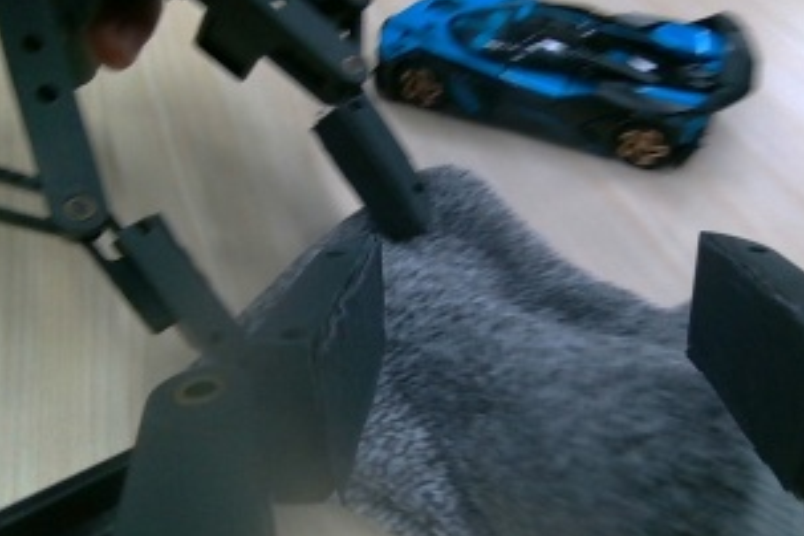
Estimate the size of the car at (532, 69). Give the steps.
Actual size: about 13.9 cm
Endpoints: (377, 47), (737, 99)
Size in the image = sqrt((737 - 377)^2 + (99 - 47)^2) = 364 px
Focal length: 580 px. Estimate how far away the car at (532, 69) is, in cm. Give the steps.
Depth = focal length * actual size / size in the image = 580 * 13.9 / 364 = 22.1 cm
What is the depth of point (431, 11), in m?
0.243
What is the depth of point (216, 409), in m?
0.060
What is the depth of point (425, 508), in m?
0.111
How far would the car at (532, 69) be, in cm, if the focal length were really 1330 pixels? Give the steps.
Depth = focal length * actual size / size in the image = 1330 * 13.9 / 364 = 50.8 cm
